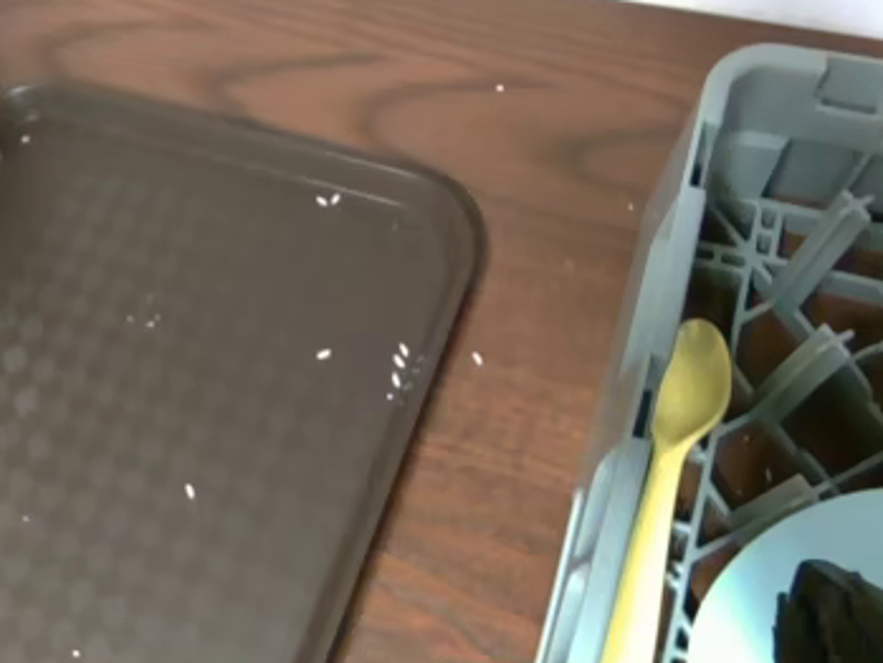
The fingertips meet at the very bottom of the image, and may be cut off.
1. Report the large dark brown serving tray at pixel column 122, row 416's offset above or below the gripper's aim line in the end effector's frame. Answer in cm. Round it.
Down by 13 centimetres
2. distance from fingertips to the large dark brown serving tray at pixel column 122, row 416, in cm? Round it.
Approx. 32 centimetres
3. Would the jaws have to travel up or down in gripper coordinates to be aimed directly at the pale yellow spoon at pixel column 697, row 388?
Down
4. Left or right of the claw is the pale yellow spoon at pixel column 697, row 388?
Right
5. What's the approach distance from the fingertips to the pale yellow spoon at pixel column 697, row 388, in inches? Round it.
Approx. 9 inches
